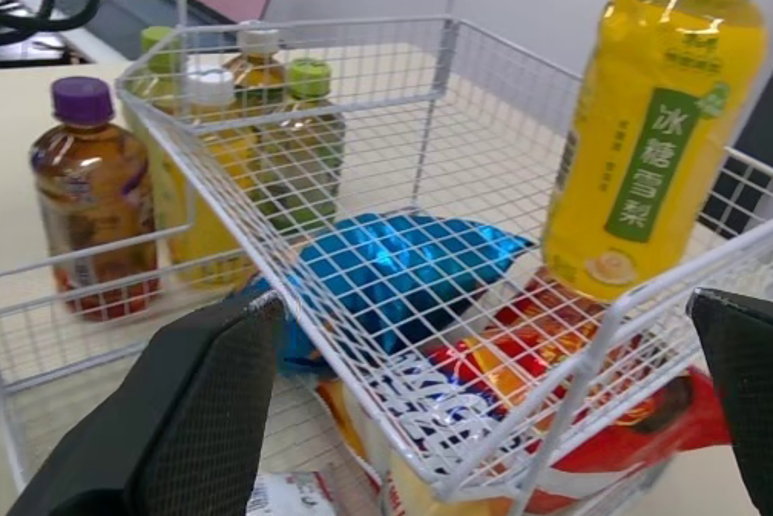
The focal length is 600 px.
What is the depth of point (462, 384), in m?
0.277
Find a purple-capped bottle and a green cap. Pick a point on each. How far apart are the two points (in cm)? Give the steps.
Purple-capped bottle: pixel (86, 162), depth ≈ 32.7 cm
Green cap: pixel (309, 74), depth ≈ 39.1 cm
Gap in the image plane ≈ 12.7 cm
Depth gap = 39.1 - 32.7 = 6.4 cm
Distance = √(gap in the image plane² + depth gap²) = √(12.7² + 6.4²) = 14.2 cm
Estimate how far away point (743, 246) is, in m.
0.169
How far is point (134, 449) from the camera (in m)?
0.058
